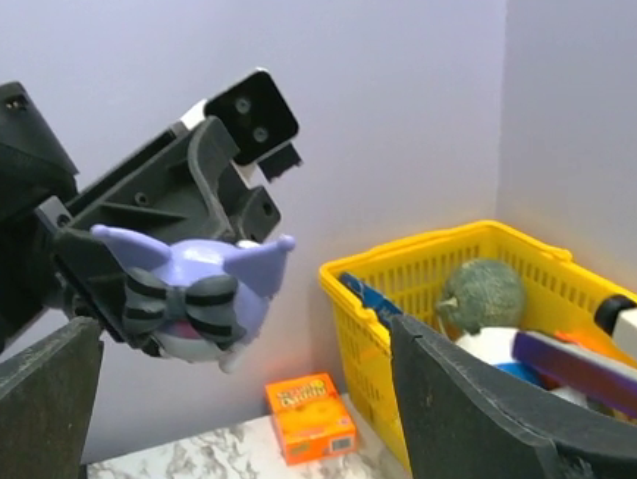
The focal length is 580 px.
Between the orange box at (307, 416) and the lilac-and-dark figurine at (190, 288), the greater distance from the camera belongs to the orange box.
Comparing the point at (121, 56) with the point at (518, 287), the nearer to the camera is the point at (121, 56).
The distance between the lens and the yellow basket at (367, 362) is 78.4 centimeters.
In this image, the depth of the point at (222, 22) is roughly 70.0 centimeters.
The scene depth at the point at (526, 35) is 82.4 centimeters.
Seen from the camera, of the point at (316, 262) and the point at (188, 116) the further one is the point at (316, 262).
The scene depth at the point at (326, 368) is 95.7 centimeters.
